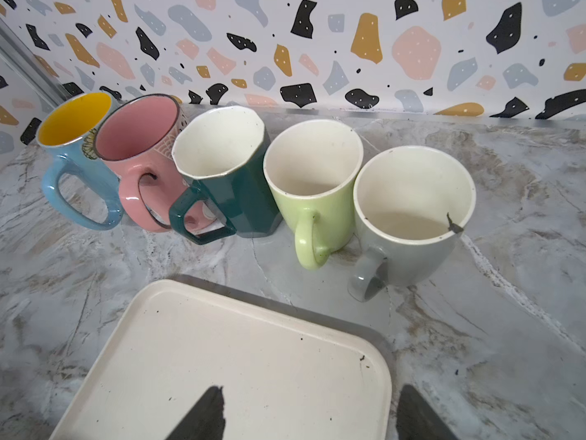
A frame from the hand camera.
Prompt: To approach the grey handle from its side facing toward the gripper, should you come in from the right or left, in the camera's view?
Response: left

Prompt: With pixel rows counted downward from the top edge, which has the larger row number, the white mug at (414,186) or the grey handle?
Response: the grey handle

